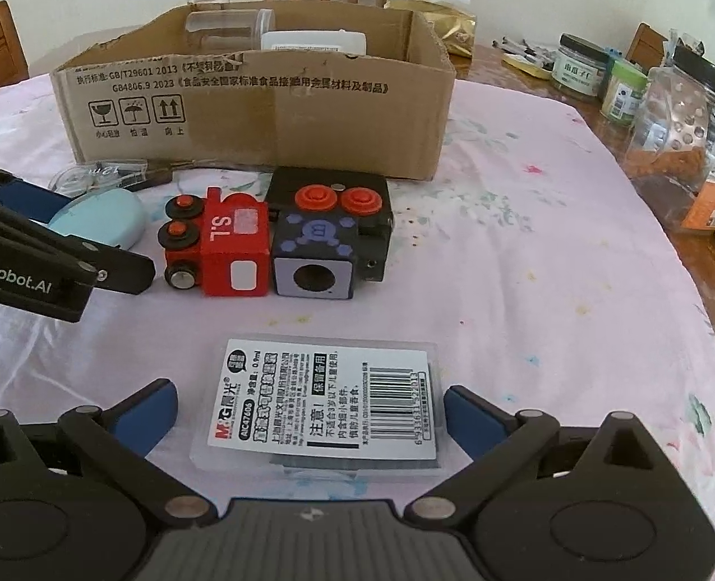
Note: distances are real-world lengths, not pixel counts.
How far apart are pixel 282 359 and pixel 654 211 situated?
12.71 inches

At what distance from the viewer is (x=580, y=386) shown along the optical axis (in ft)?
0.552

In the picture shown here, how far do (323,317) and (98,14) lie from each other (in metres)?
1.563

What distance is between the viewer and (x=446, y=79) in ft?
0.655

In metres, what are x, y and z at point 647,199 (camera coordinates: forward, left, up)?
(0.288, -0.251, 0.076)

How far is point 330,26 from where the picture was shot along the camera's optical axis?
381 millimetres

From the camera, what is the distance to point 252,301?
0.181 meters

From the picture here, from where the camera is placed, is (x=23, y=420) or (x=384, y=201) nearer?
(x=23, y=420)

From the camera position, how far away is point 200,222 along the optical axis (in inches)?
6.92

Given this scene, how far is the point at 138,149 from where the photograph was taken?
23.4 centimetres

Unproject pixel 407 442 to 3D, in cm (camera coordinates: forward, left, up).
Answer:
(13.6, -1.8, -5.2)

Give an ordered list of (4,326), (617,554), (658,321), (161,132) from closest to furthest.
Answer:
(617,554) < (4,326) < (658,321) < (161,132)

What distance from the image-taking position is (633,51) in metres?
1.042

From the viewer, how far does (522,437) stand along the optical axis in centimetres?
8.0

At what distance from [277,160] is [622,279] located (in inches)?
8.86

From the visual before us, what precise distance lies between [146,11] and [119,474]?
5.047ft

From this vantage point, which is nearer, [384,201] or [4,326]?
[4,326]

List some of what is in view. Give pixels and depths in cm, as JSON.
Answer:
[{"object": "table", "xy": [577, 270], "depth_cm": 22.0}, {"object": "refill pack", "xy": [326, 399], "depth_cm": 14.3}]
